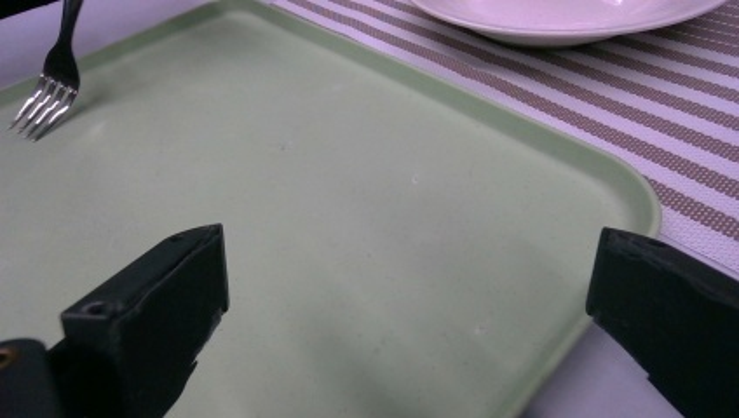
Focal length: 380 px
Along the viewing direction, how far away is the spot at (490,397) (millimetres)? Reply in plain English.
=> In camera coordinates, the spot at (490,397) has a depth of 120 mm.
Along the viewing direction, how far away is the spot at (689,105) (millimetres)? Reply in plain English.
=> The depth of the spot at (689,105) is 197 mm.
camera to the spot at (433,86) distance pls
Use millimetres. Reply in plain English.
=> The spot at (433,86) is at a depth of 219 mm.
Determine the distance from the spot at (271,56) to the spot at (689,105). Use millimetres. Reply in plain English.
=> In the real scene, the spot at (271,56) and the spot at (689,105) are separated by 264 mm, point to point.
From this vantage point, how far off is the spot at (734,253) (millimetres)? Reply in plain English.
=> Relative to the camera, the spot at (734,253) sits at a depth of 143 mm.
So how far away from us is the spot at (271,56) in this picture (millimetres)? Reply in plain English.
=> The range from the camera to the spot at (271,56) is 284 mm.
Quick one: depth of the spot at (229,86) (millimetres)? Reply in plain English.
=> The range from the camera to the spot at (229,86) is 265 mm.
